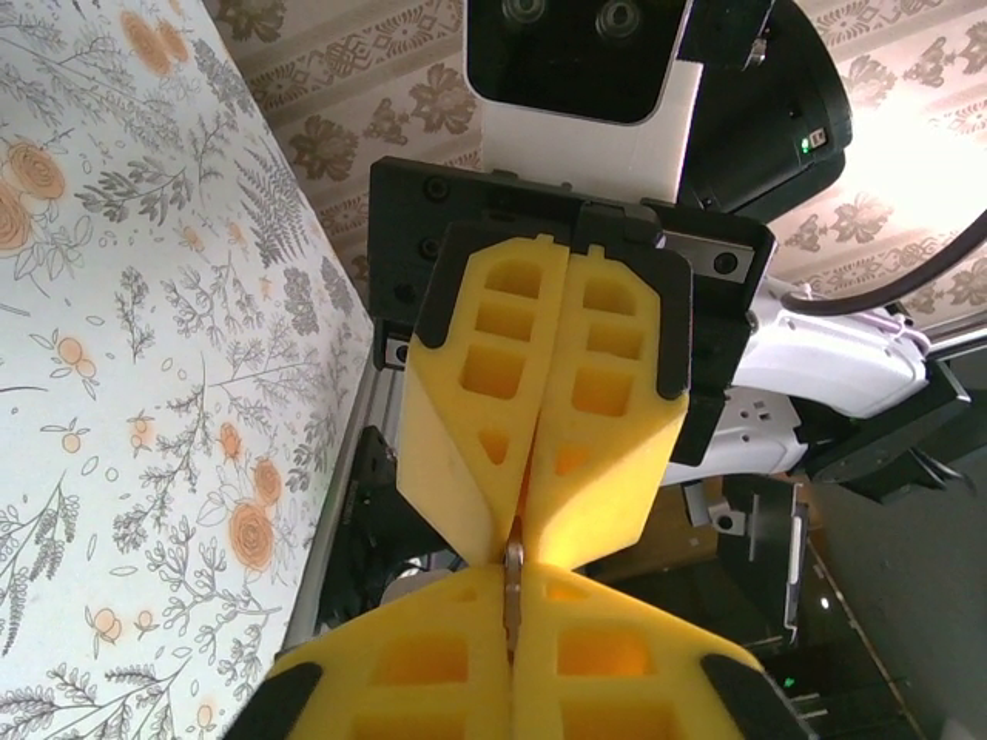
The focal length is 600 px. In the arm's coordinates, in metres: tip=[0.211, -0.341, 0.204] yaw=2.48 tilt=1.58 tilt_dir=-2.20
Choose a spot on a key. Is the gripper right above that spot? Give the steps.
Key: pixel (512, 569)
Spot straight below the gripper: (510, 590)
Error right in the picture: about -0.008 m
Error up in the picture: about -0.005 m (measured in the arm's xy plane; from this camera angle, the point appears above the landing spot)
Picture right, in the arm's axes = (cos(yaw), sin(yaw)) = (cos(2.48), sin(2.48)) = (-0.789, 0.614)
Picture up, in the arm's axes = (-sin(yaw), cos(yaw)) = (-0.614, -0.789)
Move = error right * picture right + error up * picture up = -0.008 * (-0.789, 0.614) + (-0.005) * (-0.614, -0.789) = (0.009, -0.001) m
New position = tip + move = (0.211, -0.341) + (0.009, -0.001) = (0.220, -0.342) m
Length of the move = sqrt(0.009^2 + (-0.001)^2) = 0.009 m
Lined up (within 0.02 m)? 0.009 < 0.02, so yes
